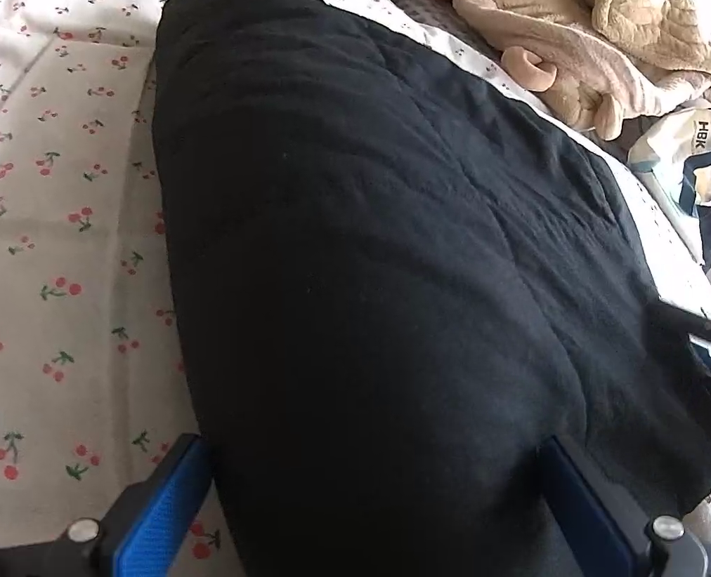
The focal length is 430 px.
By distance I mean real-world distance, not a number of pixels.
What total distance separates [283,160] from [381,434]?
0.282ft

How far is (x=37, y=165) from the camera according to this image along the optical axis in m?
0.162

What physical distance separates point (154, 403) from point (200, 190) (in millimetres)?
75

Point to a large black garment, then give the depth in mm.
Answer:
(378,274), 114 mm

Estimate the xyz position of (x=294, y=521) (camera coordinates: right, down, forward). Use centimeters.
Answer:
(-1.5, 5.4, 9.0)

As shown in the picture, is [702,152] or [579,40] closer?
[579,40]

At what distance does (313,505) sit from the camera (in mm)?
90

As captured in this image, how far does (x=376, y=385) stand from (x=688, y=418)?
21.2cm

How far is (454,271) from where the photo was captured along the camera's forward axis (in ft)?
0.410

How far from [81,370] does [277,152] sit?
10.2 centimetres

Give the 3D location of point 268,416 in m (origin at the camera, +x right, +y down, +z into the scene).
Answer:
(-0.021, 0.031, 0.101)

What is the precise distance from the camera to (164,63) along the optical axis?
19.4 cm

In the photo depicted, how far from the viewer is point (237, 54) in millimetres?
163

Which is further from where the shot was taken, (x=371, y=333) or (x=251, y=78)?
(x=251, y=78)

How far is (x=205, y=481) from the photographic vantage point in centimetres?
10.0

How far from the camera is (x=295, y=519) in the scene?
3.54 inches

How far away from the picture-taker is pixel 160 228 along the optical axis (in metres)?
0.182

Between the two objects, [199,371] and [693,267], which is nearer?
[199,371]
